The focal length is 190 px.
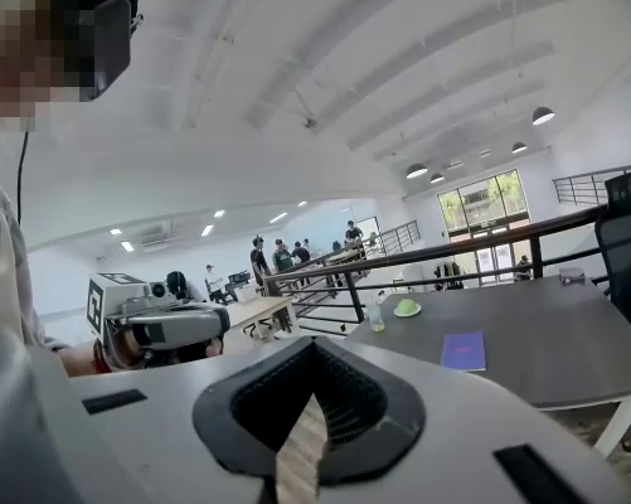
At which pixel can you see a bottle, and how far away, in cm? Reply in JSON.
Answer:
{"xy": [377, 314], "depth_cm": 92.0}

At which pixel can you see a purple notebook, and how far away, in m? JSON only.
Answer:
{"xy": [462, 352], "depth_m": 0.555}

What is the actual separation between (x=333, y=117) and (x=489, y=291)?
3.904 m

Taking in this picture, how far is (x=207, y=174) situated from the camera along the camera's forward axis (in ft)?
8.106

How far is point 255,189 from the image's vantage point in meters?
2.996

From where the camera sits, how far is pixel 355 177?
4.956 metres

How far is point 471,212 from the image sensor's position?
5739 millimetres

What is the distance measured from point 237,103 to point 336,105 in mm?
1915

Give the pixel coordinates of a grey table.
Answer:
(567,352)

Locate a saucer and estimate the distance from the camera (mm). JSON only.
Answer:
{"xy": [406, 309], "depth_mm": 988}

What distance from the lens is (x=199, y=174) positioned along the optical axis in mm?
2397

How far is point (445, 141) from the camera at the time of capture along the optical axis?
15.976ft

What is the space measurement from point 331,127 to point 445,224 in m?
5.291

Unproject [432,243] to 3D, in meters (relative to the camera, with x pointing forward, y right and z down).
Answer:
(6.402, 4.338, -0.281)

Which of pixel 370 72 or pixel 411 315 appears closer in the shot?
pixel 411 315

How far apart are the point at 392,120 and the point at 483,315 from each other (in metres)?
4.724

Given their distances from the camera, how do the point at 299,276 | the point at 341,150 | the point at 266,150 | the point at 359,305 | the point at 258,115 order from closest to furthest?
the point at 359,305
the point at 299,276
the point at 258,115
the point at 266,150
the point at 341,150

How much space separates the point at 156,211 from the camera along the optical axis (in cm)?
198.8

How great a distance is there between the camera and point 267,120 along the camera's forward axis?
273.3cm

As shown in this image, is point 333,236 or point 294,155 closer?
point 294,155

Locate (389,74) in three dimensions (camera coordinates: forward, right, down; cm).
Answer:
(237.8, 127.3, -299.8)
